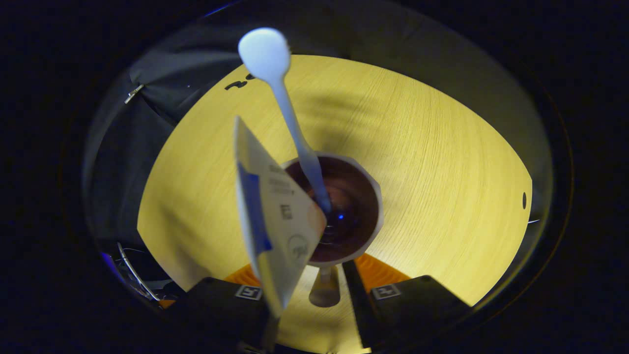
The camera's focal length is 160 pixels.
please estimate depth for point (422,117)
215 mm

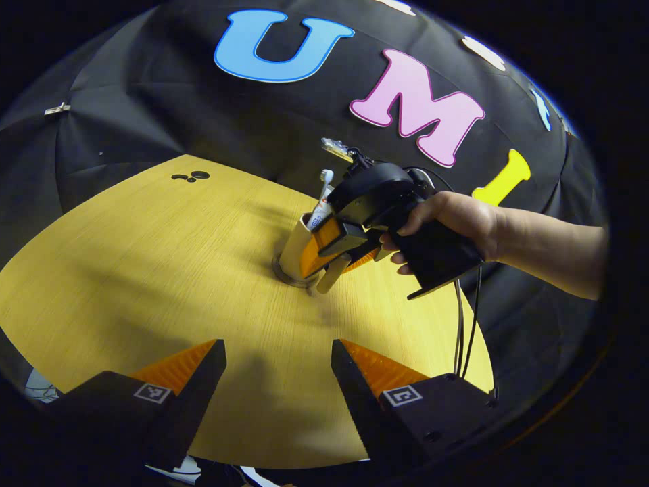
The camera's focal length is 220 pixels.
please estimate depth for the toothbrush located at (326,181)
304 mm

